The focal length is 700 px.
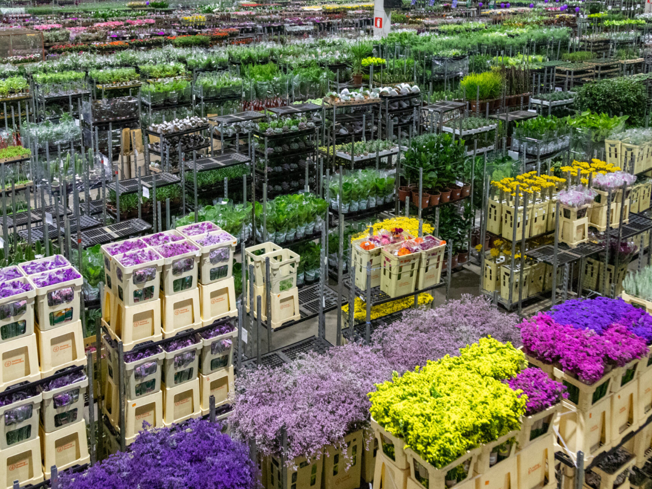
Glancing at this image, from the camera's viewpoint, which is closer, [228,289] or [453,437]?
[453,437]

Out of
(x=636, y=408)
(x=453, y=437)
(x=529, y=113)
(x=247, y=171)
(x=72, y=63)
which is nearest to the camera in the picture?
(x=453, y=437)

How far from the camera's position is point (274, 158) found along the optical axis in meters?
8.98

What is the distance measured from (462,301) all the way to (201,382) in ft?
6.57

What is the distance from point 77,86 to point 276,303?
724cm

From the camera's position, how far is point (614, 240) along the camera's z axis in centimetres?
707

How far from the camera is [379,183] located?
756 centimetres

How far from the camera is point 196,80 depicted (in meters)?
11.3

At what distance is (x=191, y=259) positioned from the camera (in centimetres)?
473

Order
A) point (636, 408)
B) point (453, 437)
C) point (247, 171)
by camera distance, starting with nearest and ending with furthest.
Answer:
point (453, 437), point (636, 408), point (247, 171)

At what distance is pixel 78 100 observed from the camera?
11.2m

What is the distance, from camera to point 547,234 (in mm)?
7297

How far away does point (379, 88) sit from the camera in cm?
997

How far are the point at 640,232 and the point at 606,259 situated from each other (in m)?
0.71

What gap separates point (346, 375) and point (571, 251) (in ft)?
11.2

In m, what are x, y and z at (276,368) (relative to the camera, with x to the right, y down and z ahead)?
(-0.32, 0.78, 4.47)

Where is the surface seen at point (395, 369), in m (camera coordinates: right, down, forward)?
(0.42, 0.77, 4.40)

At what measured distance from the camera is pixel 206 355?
4.88m

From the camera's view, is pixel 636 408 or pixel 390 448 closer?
pixel 390 448

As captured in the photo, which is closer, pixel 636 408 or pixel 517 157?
pixel 636 408

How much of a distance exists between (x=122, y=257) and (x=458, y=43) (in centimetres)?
1149

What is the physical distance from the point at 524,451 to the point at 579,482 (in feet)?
1.13

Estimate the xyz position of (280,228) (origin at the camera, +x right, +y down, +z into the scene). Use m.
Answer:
(-0.45, -0.16, 6.90)
